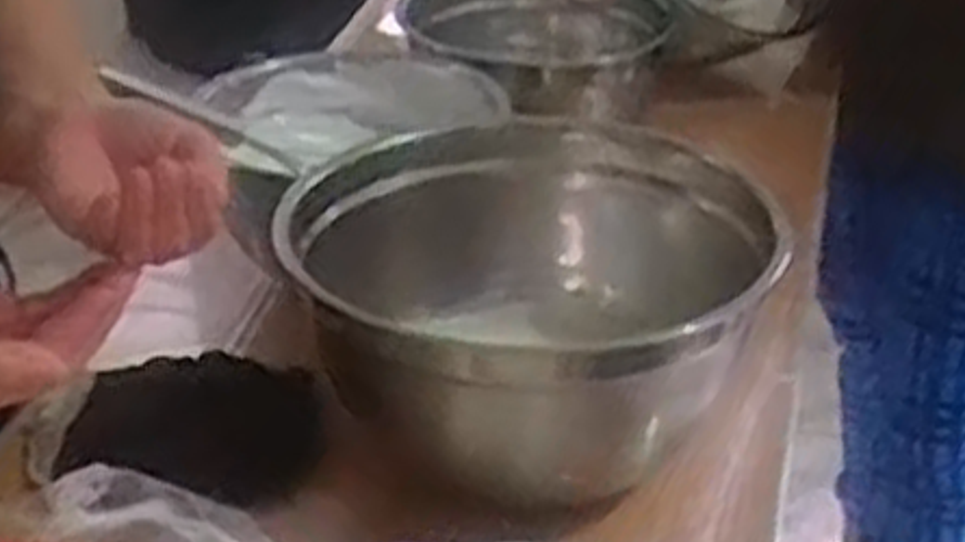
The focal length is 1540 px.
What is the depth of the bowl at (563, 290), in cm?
88.3
